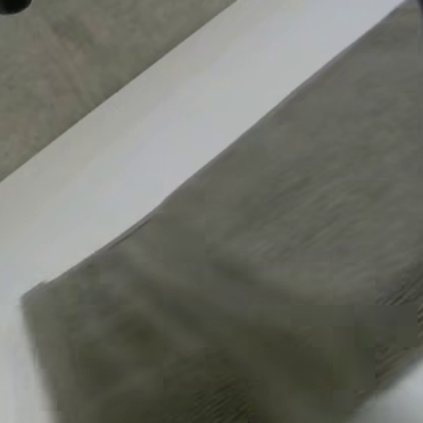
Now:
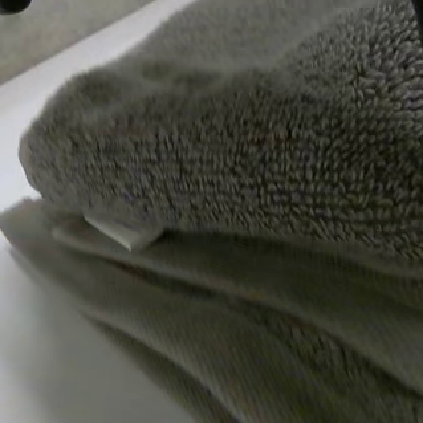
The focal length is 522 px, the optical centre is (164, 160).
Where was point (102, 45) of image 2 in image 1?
[265, 0]
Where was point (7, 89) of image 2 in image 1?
[188, 47]
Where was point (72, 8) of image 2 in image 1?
out of view
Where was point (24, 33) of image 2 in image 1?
out of view
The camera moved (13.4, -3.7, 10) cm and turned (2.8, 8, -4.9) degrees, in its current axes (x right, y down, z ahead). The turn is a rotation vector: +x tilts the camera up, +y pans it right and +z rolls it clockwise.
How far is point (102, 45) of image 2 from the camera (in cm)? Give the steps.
Match in image 1: (265, 0)
Lens distortion: small
Corrected for the turn = (265, 0) rotated by (-2.8, -8, 4.9) degrees = (202, 36)
Disparity in x = 202 - 102 = 100 px
Pixels from centre = 202 - 164 = 38 px
Depth = (focal length · move right - pixels from centre · move ahead) / disparity = (522 · 13.4 - 38 · 10) / 100 = (6994.8 - 380) / 100 = 6614.8 / 100 = 66.1 cm
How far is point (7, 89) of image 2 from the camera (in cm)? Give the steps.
Match in image 1: (188, 47)
Lens distortion: small
Corrected for the turn = (188, 47) rotated by (-2.8, -8, 4.9) degrees = (124, 73)
Disparity in x = 124 - 7 = 117 px
Pixels from centre = 124 - 164 = -40 px
Depth = (focal length · move right - pixels from centre · move ahead) / disparity = (522 · 13.4 - (-40) · 10) / 117 = (6994.8 - (-400)) / 117 = 7394.8 / 117 = 63.2 cm
